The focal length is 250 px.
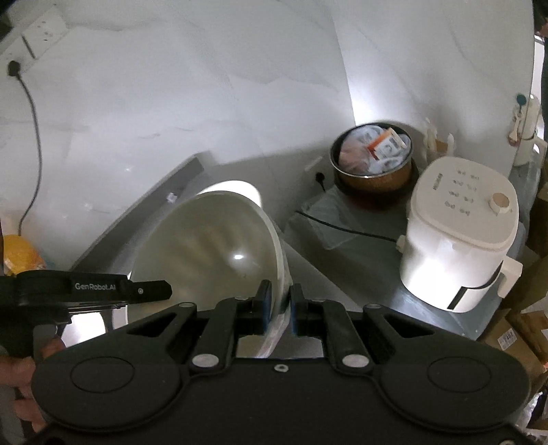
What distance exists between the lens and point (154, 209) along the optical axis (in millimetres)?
554

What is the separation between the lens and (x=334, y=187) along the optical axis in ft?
2.48

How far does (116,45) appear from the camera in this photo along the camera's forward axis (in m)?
0.33

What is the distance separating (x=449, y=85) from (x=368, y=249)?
478mm

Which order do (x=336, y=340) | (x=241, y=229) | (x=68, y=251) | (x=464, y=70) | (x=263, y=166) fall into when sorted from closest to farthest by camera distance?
(x=336, y=340)
(x=241, y=229)
(x=464, y=70)
(x=68, y=251)
(x=263, y=166)

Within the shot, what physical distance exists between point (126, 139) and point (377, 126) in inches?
25.24

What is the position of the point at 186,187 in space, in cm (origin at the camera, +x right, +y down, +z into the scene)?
(-22.7, -9.0, 57.9)

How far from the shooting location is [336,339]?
0.07 metres

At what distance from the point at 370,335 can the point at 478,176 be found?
0.43 metres

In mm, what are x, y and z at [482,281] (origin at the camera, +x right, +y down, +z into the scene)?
(347, 97, 328)

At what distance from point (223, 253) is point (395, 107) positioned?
715 mm

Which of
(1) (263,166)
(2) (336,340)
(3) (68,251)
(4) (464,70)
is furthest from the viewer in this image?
(1) (263,166)

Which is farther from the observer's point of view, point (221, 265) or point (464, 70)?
point (464, 70)

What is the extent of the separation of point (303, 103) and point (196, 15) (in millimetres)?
399

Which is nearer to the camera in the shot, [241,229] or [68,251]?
[241,229]

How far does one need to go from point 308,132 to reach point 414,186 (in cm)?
35.8

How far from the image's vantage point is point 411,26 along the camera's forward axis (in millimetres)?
418

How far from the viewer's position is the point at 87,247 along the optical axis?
490mm

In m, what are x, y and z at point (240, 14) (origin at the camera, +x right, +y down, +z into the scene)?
(-0.094, -0.487, 0.436)

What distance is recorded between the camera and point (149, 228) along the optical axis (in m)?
0.53

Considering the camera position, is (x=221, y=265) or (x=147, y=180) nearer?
(x=221, y=265)

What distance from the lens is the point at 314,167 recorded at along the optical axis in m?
0.85

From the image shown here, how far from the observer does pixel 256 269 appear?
0.20m
